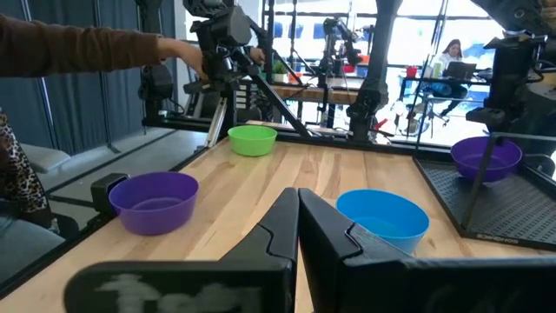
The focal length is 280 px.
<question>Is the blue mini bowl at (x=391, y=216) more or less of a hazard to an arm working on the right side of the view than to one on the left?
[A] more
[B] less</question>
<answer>A</answer>
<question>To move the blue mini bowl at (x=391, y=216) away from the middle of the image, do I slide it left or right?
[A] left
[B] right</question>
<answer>B</answer>
